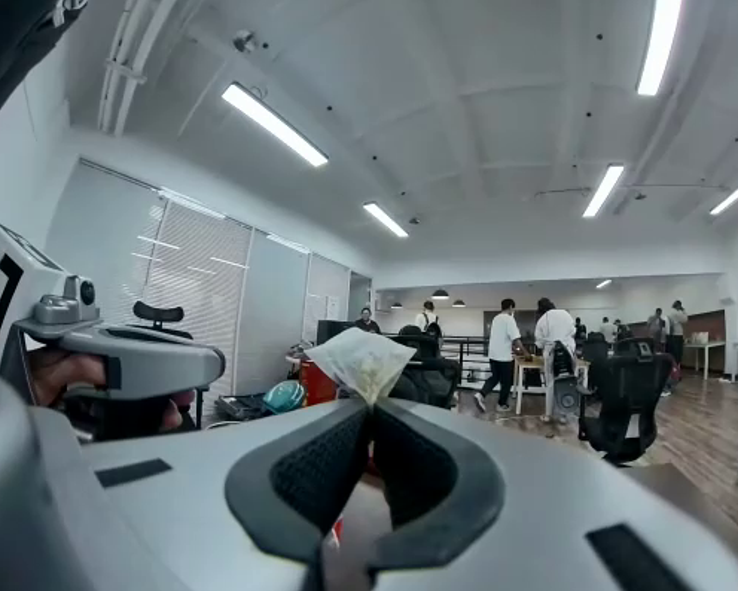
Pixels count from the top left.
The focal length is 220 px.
Any idea how far the point at <488, 142> is from the point at <445, 139> in feet? Format: JSON -> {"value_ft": 2.2}
From where the camera stands, is the point at <488, 142> or the point at <287, 170> closer? Format: JSON -> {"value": "point at <488, 142>"}
Looking at this photo, what's the depth of the point at <278, 130> in feet? Format: JSON -> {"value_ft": 5.7}
